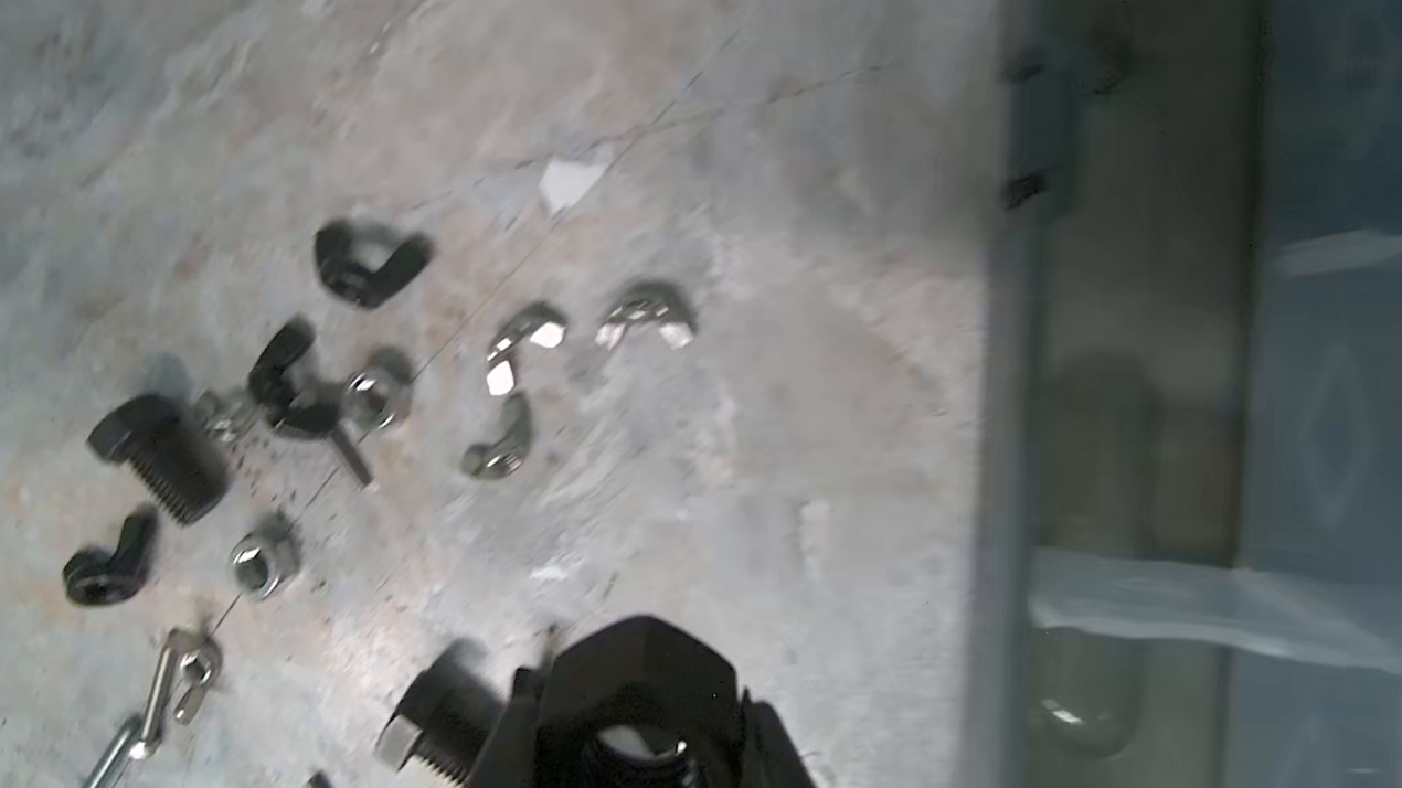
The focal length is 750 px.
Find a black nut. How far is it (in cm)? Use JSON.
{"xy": [644, 711], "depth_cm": 8.4}
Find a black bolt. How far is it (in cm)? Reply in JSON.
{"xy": [144, 435], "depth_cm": 24.0}
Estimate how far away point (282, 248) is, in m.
0.247
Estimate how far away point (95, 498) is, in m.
0.260
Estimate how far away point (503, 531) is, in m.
0.229
